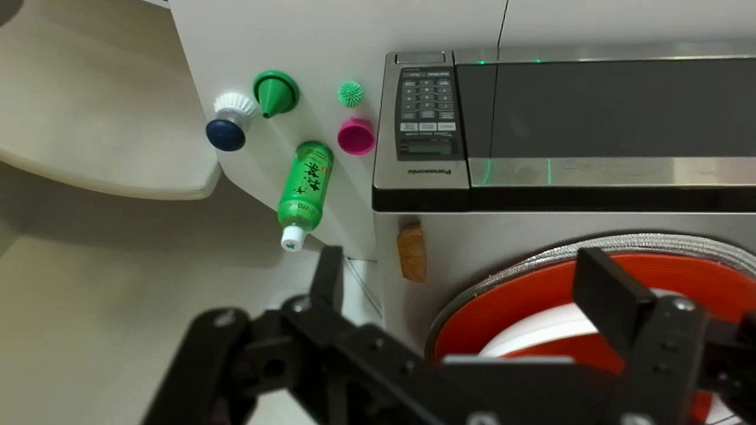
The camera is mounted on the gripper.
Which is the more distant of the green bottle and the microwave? the green bottle
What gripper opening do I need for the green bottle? 6.2 centimetres
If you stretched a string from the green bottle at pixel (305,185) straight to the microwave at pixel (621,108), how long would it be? 42.4 centimetres
